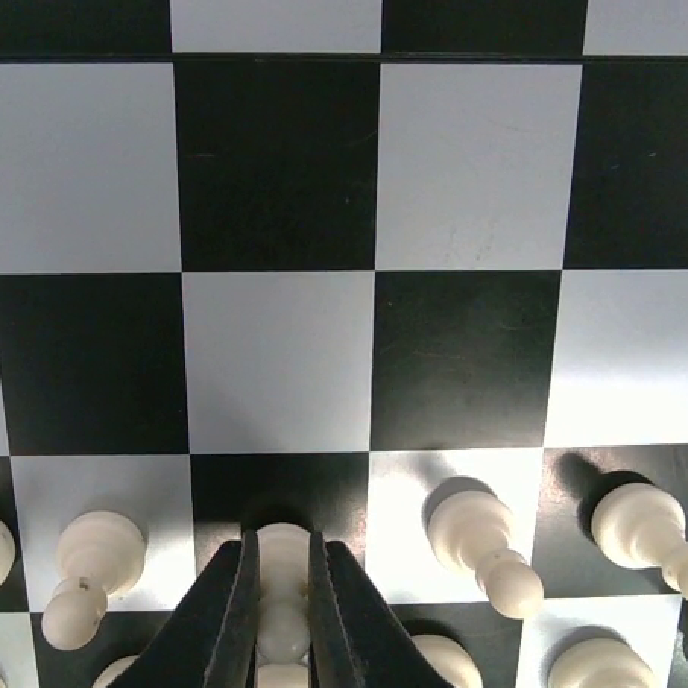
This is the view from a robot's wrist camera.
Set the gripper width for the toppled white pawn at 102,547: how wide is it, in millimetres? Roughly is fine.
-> 12 millimeters
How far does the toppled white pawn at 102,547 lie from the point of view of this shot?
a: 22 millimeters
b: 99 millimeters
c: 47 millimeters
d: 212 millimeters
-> b: 99 millimeters
